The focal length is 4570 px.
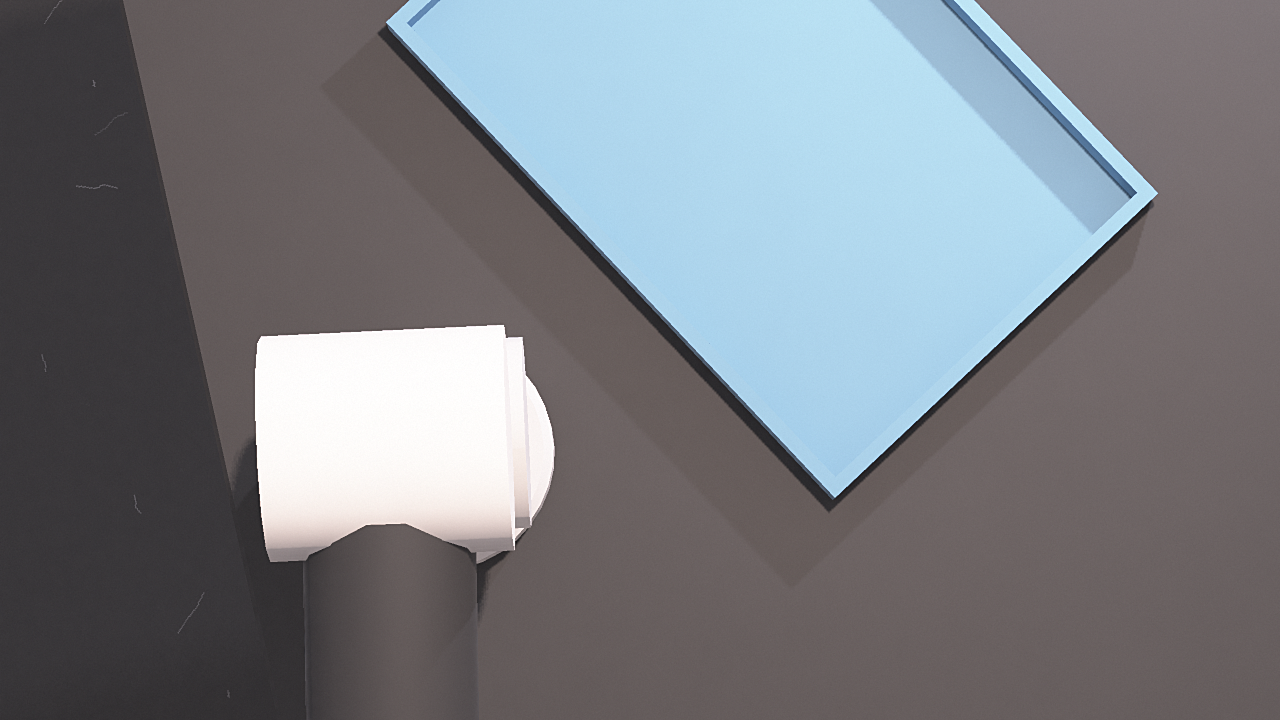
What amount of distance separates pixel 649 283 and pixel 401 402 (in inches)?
17.43

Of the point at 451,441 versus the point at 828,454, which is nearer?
the point at 451,441

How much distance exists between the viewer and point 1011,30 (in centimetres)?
196.3

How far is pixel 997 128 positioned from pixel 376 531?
532 millimetres

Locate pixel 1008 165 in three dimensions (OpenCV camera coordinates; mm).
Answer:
(158, -83, 1956)

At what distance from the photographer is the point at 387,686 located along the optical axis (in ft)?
4.967

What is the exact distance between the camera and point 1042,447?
1.950 metres

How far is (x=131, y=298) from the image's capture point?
9.375ft

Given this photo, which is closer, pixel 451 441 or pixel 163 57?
pixel 451 441

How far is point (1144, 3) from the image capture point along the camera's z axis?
1.964m

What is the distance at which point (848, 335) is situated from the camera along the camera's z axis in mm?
1950

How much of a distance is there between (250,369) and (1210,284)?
41.2 cm

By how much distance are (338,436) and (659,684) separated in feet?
1.546

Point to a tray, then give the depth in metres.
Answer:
(798, 185), 1.955 metres

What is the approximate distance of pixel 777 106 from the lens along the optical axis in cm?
195.8

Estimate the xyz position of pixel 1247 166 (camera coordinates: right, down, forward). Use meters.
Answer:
(0.261, -0.083, 1.959)

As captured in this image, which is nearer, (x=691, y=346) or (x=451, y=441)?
(x=451, y=441)

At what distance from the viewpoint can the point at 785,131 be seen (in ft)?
6.420
